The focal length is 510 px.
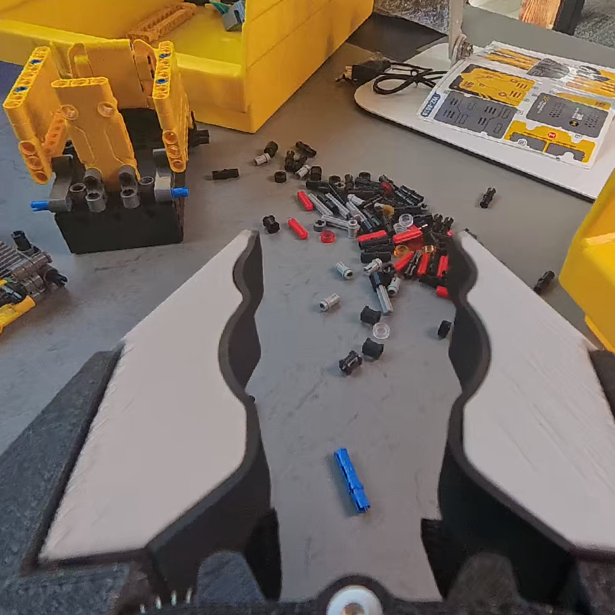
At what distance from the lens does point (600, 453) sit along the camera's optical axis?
0.229 ft

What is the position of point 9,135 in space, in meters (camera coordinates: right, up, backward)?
(-0.196, 0.117, -0.362)

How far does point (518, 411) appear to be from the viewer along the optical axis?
0.077m

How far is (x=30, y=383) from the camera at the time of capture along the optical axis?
0.747ft

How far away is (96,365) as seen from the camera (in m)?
0.093

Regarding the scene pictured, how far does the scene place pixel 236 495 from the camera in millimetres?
71

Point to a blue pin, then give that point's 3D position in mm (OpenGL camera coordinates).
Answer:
(351,481), at (17, -62, -185)

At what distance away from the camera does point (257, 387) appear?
22.1 cm

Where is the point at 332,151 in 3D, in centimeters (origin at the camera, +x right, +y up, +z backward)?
(1.9, 10.7, -34.2)

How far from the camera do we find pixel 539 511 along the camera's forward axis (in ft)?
0.210

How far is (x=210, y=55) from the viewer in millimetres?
436
